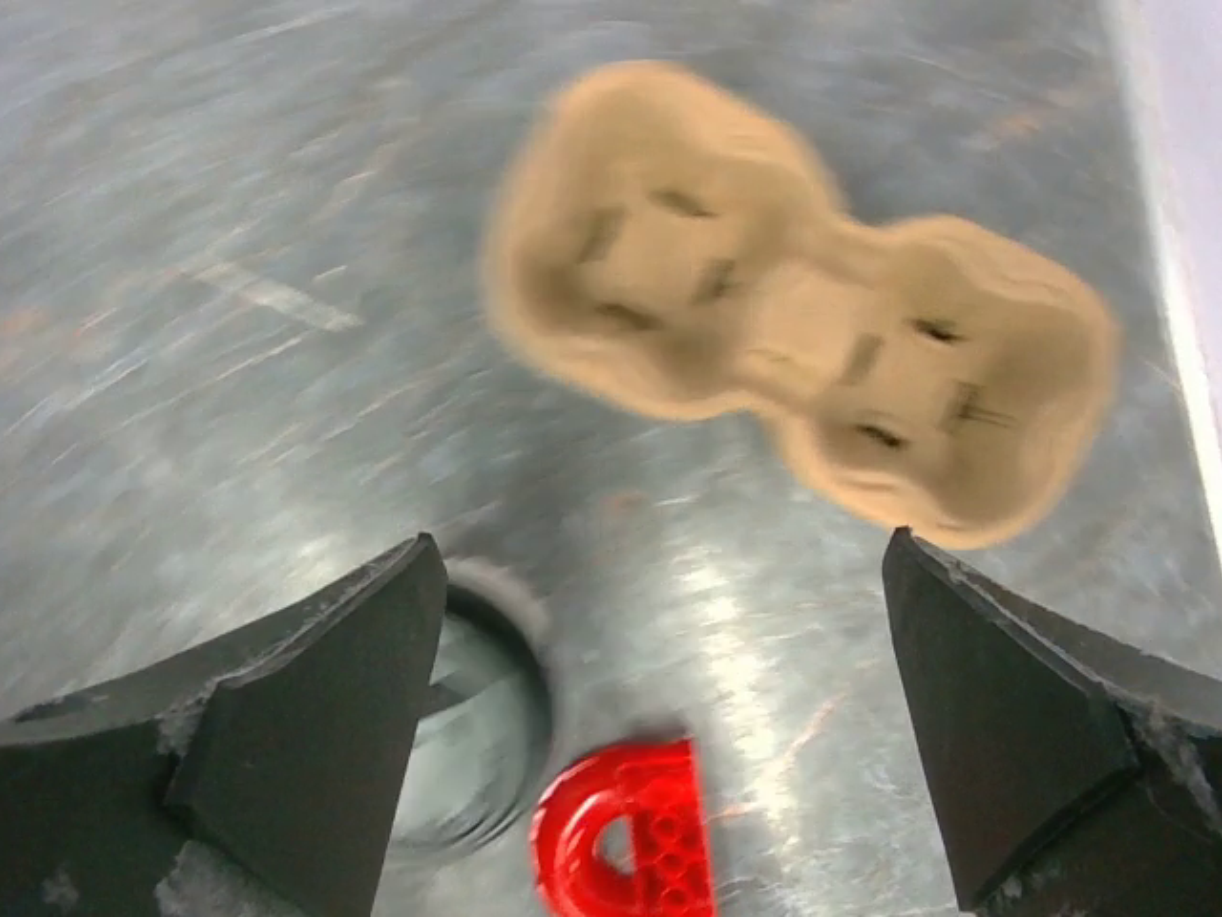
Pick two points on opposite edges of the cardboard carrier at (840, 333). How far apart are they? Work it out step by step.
Real size ≈ 21.7 cm
Opposite edges: (509, 168), (1084, 456)
Size in pixels = √((1084 − 509)² + (456 − 168)²) = 643 px
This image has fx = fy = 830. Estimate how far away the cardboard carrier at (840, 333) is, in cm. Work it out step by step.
Depth = focal length × real size / size in pixels = 830 × 21.7 / 643 = 28.0 cm
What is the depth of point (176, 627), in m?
0.349
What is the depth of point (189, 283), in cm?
33.9
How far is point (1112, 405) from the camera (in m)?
0.371
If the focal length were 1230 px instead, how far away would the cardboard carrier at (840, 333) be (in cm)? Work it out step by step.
Depth = focal length × real size / size in pixels = 1230 × 21.7 / 643 = 41.5 cm
